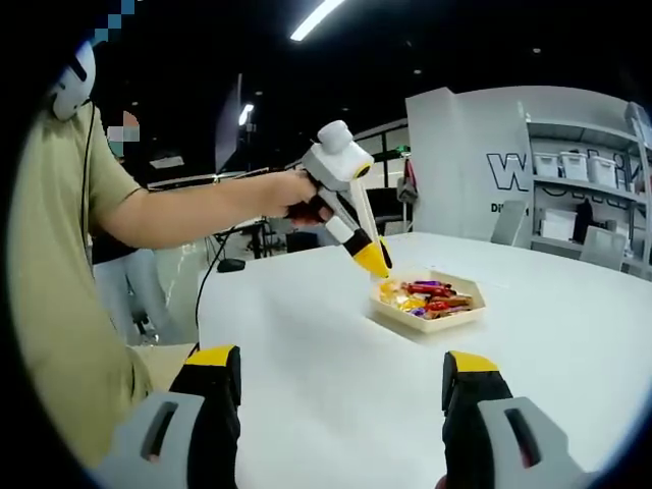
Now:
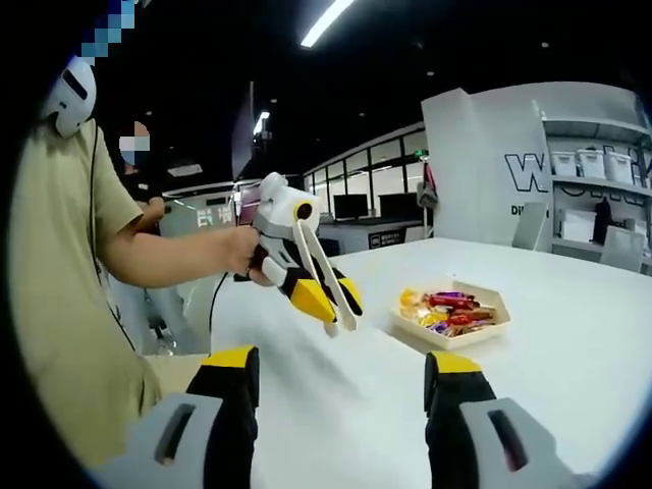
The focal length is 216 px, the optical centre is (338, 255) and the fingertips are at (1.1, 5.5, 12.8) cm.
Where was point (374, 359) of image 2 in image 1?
[356, 342]
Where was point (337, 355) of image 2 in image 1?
[320, 339]
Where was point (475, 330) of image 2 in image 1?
[451, 315]
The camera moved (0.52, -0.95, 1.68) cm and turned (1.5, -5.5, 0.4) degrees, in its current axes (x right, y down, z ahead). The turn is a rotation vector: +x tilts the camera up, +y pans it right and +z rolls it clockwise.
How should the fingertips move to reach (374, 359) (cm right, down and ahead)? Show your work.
Same point in image 1: (356, 342)
Lens distortion: too large to triangulate
Depth by eye ≈ 25.6 cm
Right of the camera ≈ 4.6 cm
Down from the camera ≈ 13.6 cm
From the fingertips = (right, down, depth) − fingertips = (4.6, 13.6, 25.6) − (1.1, 5.5, 12.8) = (3.5, 8.1, 12.8) cm
Would closing now pinch that exact spot? no
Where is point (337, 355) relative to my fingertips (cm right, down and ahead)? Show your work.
Same point in image 1: (320, 339)
Lens distortion: too large to triangulate
Depth by eye ≈ 27.2 cm
Right of the camera ≈ -0.2 cm
Down from the camera ≈ 13.6 cm
From the fingertips = (right, down, depth) − fingertips = (-0.2, 13.6, 27.2) − (1.1, 5.5, 12.8) = (-1.3, 8.1, 14.4) cm
Would closing now pinch that exact spot? no
